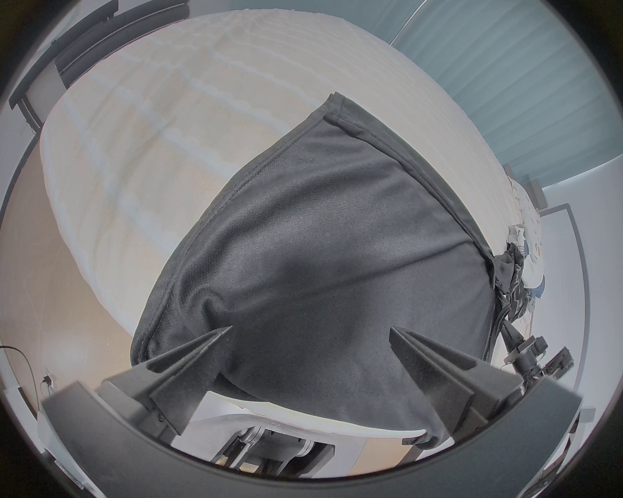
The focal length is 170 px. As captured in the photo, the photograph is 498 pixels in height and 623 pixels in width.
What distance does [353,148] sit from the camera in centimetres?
17.2

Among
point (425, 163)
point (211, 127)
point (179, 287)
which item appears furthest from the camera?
point (425, 163)

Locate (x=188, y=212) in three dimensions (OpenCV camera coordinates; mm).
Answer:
(-97, -28, 113)

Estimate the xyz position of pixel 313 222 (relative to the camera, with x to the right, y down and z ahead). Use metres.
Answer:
(0.002, -0.022, 0.142)

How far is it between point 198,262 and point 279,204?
7.7 centimetres

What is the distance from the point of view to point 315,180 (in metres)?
0.149

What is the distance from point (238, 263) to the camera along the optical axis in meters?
0.119

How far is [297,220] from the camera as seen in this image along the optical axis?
138 mm

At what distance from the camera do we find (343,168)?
6.37 inches

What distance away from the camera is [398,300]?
0.156m

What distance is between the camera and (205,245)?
0.113 meters

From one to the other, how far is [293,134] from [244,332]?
0.612 ft

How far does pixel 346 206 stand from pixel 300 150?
73 mm

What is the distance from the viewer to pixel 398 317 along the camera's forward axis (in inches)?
5.98

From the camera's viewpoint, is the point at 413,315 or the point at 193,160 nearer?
the point at 193,160

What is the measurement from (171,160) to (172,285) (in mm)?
110

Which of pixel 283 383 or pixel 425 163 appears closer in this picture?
pixel 283 383

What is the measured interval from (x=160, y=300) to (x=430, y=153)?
0.419m

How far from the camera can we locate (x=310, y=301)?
12.6 centimetres

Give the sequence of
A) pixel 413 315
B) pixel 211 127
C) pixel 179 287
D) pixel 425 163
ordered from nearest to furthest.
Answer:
pixel 179 287 < pixel 211 127 < pixel 413 315 < pixel 425 163

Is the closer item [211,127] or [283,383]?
[283,383]

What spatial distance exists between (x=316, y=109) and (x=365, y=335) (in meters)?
0.257

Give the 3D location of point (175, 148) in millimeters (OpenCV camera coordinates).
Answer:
(-127, -94, 116)
